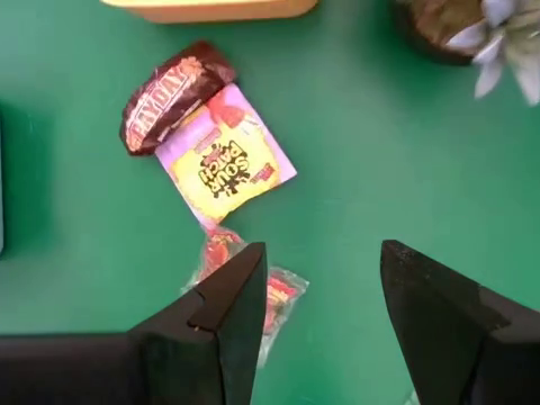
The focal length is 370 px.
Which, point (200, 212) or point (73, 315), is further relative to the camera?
point (73, 315)

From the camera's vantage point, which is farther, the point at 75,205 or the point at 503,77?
the point at 75,205

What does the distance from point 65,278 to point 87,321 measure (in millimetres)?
39

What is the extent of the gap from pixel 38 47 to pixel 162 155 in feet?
0.405

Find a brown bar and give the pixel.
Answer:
[174,96]

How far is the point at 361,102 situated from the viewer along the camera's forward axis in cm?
26.3

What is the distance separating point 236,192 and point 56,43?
0.579 feet

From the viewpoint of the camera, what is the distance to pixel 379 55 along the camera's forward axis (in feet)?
0.848

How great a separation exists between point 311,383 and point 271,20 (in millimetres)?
279

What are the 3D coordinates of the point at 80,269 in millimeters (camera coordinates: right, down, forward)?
(-151, 53, 296)

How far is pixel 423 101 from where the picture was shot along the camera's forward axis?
259mm

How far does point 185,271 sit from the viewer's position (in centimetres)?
28.8

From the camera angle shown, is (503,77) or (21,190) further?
(21,190)

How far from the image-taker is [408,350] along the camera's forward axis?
0.279ft

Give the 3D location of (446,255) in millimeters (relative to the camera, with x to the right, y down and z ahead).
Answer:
(134, 40, 270)

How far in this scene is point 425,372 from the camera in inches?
3.04

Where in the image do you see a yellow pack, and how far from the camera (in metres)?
(225, 163), 0.267 metres

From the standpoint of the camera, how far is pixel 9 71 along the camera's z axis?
282 mm

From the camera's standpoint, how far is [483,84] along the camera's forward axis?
186mm
